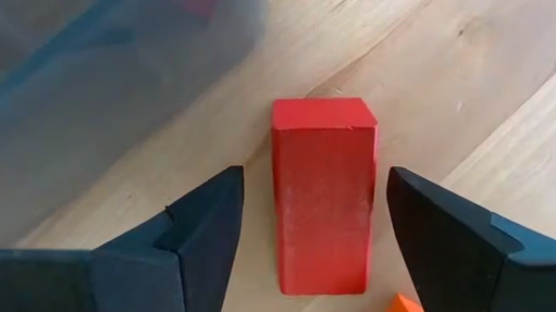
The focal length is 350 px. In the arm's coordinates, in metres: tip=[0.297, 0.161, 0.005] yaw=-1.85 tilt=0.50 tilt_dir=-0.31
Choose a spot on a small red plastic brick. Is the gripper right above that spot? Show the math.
Small red plastic brick: pixel (323, 192)
Spot straight below the gripper: (313, 186)
Gap right in the picture ≈ 0.002 m
Gap up in the picture ≈ -0.001 m
Picture right, in the arm's axes = (cos(yaw), sin(yaw)) = (cos(-1.85), sin(-1.85)) = (-0.276, -0.961)
Picture up, in the arm's axes = (-sin(yaw), cos(yaw)) = (0.961, -0.276)
Move = gap right · picture right + gap up · picture up = 0.002 · (-0.276, -0.961) + (-0.001) · (0.961, -0.276) = (-0.002, -0.002) m
Goal = tip + move = (0.297, 0.161) + (-0.002, -0.002) = (0.295, 0.159) m
Distance to move = √((-0.002)² + (-0.002)²) = 0.003 m
Lined up (within 0.02 m)? 0.003 < 0.02, so yes
